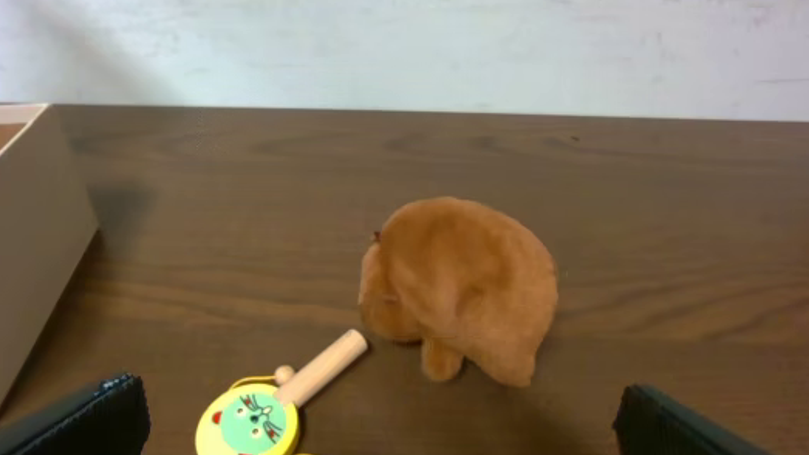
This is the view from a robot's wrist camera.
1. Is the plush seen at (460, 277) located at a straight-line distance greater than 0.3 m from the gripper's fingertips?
No.
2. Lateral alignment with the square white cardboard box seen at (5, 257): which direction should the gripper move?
Left.
